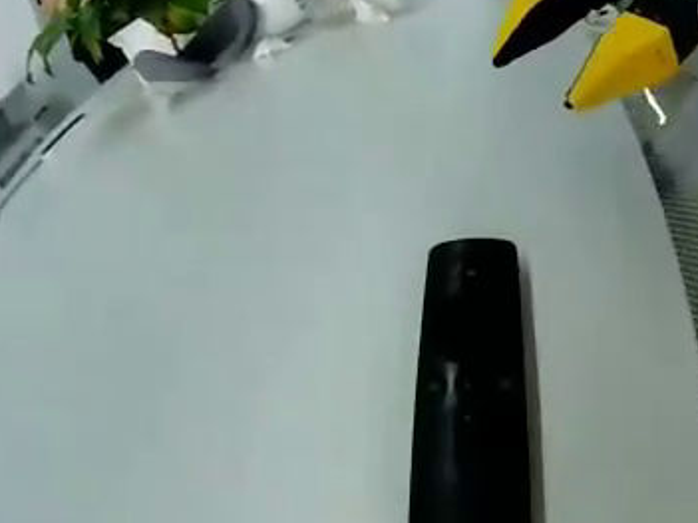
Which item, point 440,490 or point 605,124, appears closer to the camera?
point 440,490

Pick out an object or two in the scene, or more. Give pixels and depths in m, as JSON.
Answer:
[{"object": "white bench", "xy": [179, 325], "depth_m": 0.215}, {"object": "black remote control", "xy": [470, 424], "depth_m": 0.108}]

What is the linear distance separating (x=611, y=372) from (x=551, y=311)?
0.036 metres

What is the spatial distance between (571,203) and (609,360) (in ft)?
0.299

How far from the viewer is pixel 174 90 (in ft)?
1.569

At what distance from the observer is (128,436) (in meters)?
0.180

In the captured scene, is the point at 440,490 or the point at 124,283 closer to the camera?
the point at 440,490

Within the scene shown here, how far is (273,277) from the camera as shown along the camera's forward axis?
0.701 ft

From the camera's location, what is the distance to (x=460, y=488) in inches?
3.88

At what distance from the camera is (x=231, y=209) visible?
0.876 ft

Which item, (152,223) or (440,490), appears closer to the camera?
(440,490)

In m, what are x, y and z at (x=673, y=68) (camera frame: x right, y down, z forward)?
(0.106, -0.078, 0.108)

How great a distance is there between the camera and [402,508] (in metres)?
0.124

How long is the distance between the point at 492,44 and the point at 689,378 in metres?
0.351

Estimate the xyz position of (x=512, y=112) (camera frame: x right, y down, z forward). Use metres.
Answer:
(0.103, -0.106, 0.261)

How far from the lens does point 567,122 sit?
0.791 feet

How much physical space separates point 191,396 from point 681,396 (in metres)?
0.209

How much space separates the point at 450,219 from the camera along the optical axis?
205 mm
